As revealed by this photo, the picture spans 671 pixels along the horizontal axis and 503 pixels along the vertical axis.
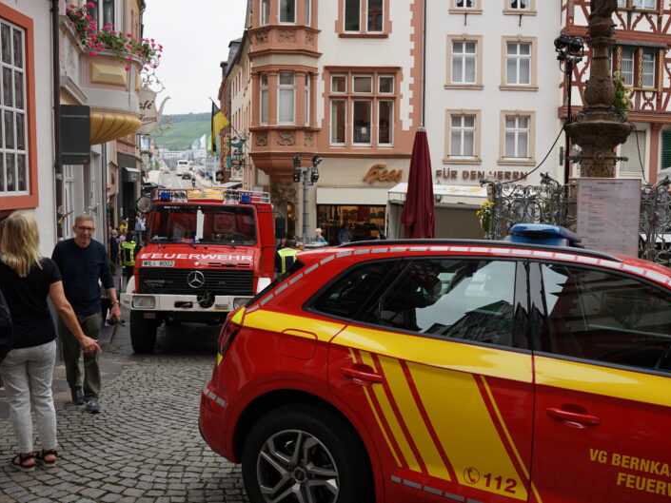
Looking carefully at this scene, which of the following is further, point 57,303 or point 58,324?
point 58,324

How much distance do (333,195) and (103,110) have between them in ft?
48.2

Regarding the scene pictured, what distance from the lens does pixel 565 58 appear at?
15.0m

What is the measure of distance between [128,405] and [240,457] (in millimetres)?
3156

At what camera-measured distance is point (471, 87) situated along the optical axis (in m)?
26.9

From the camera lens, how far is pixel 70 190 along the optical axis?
15.4m

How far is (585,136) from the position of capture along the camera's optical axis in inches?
370

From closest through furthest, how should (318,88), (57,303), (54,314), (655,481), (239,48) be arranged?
(655,481)
(57,303)
(54,314)
(318,88)
(239,48)

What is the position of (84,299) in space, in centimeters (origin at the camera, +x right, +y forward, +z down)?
(-242, 689, 46)

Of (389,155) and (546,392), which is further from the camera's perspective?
(389,155)

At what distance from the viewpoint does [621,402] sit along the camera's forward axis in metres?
3.03

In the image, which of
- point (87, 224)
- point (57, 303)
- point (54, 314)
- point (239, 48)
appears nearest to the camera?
point (57, 303)

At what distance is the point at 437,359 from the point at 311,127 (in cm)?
2370

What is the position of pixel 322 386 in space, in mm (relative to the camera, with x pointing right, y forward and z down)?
(-69, 3705, 711)

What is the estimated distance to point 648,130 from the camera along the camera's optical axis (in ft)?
89.7

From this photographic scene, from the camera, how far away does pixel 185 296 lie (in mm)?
9775

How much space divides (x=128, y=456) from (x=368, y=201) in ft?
72.6

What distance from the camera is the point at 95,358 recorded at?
22.4 ft

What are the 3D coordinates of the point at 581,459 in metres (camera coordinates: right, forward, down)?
(1.09, 3.07, 0.93)

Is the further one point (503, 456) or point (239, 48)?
point (239, 48)

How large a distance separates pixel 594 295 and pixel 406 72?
80.8ft

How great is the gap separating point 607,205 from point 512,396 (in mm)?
6411

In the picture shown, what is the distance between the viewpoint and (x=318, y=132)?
2697 cm
